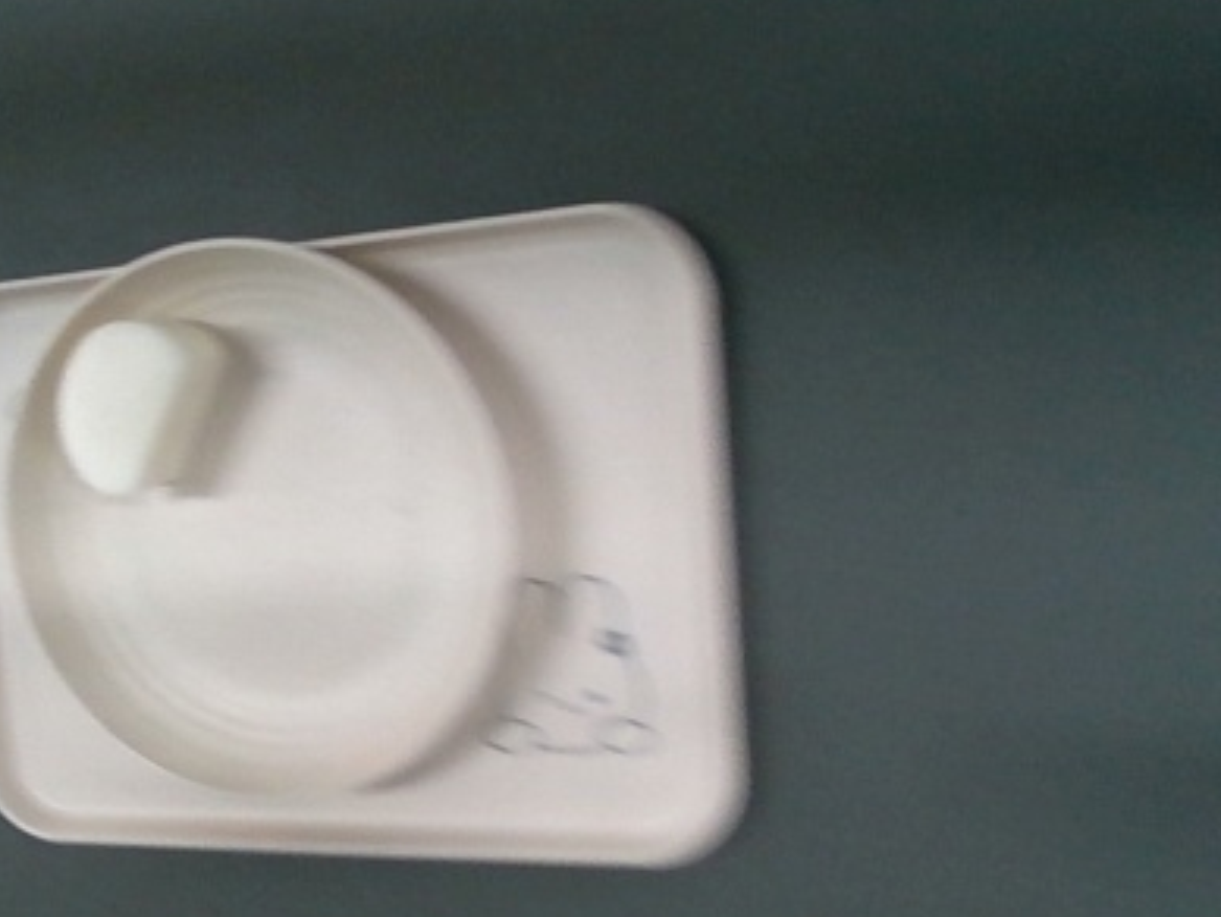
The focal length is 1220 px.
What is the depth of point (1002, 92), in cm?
35.7
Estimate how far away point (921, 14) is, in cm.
35.9
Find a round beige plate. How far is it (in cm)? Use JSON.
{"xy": [315, 607], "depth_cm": 44.4}
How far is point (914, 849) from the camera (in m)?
0.398
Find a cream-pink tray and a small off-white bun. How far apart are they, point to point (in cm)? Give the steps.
Cream-pink tray: pixel (660, 403), depth ≈ 39.5 cm
Small off-white bun: pixel (142, 409), depth ≈ 41.7 cm
Offset across the image ≈ 17.4 cm
Depth offset = 41.7 − 39.5 = 2.2 cm
Total distance = √(offset across the image² + depth offset²) = √(17.4² + 2.2²) = 17.5 cm
